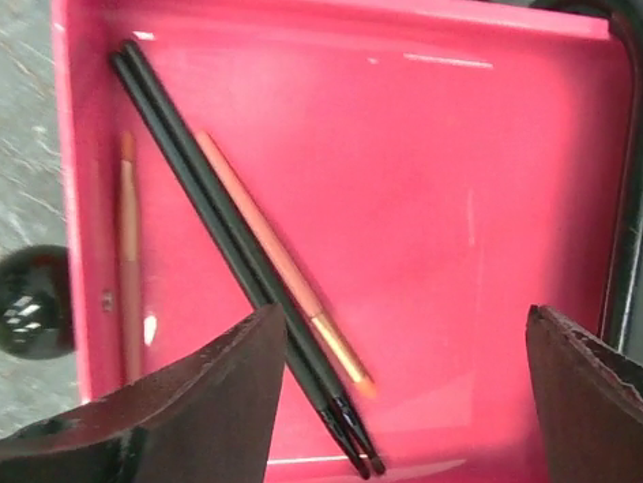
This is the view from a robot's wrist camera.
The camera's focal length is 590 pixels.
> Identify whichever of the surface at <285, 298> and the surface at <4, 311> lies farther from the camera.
the surface at <285, 298>
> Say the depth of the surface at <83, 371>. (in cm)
roughly 14.9 centimeters
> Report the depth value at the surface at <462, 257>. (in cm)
roughly 20.0 centimeters
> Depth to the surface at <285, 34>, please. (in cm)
roughly 16.7 centimeters
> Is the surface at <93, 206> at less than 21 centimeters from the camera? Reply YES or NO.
YES
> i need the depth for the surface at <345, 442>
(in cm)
roughly 21.4 centimeters
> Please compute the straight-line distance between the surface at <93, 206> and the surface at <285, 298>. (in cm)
roughly 6.6 centimeters
